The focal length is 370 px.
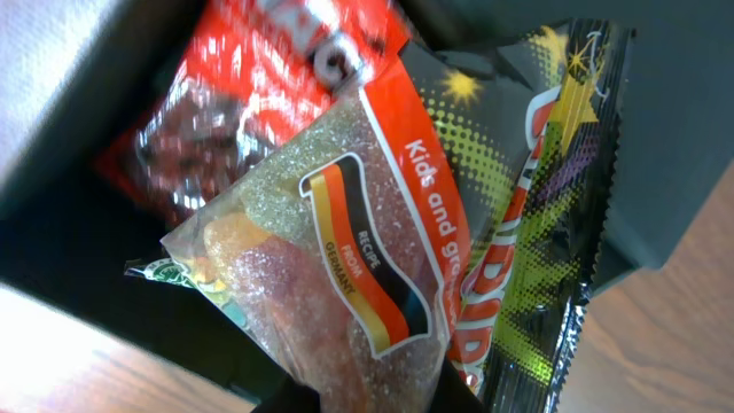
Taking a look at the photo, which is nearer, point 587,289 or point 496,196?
point 496,196

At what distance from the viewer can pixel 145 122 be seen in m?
0.16

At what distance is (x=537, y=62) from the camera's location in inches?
3.00

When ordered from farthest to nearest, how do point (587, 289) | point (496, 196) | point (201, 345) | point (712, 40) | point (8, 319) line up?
point (8, 319) > point (201, 345) > point (712, 40) > point (587, 289) > point (496, 196)

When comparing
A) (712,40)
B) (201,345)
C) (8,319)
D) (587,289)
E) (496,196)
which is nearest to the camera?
(496,196)

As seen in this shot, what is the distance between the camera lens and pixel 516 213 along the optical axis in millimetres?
81

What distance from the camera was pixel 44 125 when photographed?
11.5 cm

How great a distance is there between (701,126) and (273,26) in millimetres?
165

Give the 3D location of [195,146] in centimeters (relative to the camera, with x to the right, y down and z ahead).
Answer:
(-7.5, -2.6, 15.9)

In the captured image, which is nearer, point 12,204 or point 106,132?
point 12,204

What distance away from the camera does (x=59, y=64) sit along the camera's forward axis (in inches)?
4.20

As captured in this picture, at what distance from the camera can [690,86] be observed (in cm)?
13.6

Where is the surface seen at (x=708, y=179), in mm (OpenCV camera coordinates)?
(137, -11, 149)

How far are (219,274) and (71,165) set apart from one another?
0.14 metres

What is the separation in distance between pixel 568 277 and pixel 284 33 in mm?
121

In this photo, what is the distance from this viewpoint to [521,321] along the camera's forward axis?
10.2cm

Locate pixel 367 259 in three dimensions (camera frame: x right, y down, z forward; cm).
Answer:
(0.0, 1.0, 7.0)

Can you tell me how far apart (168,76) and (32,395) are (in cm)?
31.4

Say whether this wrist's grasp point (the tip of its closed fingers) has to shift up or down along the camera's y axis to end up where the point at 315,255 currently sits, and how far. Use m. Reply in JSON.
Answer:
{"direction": "up", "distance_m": 0.024}

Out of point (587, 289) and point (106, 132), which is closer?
point (587, 289)

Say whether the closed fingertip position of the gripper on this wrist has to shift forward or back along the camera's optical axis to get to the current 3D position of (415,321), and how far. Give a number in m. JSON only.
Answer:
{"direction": "back", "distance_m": 0.025}

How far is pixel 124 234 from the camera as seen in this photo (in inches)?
7.31

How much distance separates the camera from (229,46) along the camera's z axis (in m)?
0.14

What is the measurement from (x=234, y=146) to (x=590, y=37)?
5.17 inches

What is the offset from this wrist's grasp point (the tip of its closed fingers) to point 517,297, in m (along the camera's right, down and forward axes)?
(0.041, -0.009, 0.005)

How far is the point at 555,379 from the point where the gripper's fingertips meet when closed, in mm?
56

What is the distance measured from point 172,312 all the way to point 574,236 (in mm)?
176
